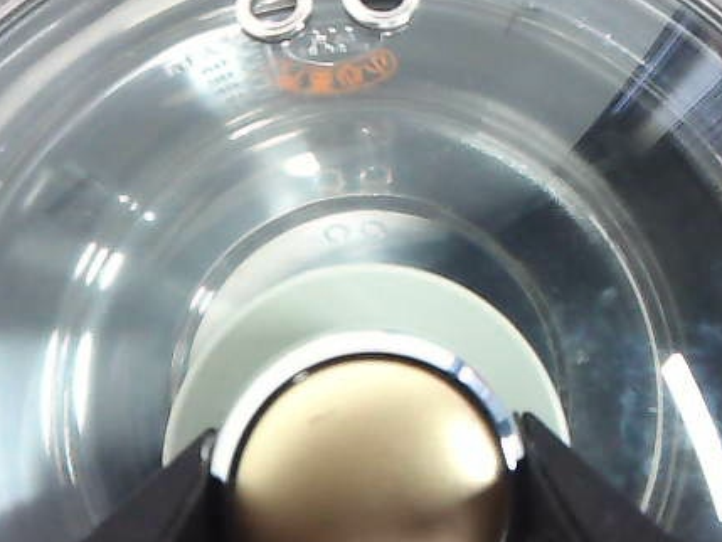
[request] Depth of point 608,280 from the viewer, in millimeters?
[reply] 250 mm.
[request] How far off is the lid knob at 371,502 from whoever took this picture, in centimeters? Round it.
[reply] 11 cm.
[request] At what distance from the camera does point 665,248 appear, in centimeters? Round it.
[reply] 22 cm.
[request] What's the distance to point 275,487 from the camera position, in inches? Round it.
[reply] 4 in.
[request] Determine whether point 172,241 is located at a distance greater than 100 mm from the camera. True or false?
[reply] True.
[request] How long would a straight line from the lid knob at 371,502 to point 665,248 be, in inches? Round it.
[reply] 6 in.
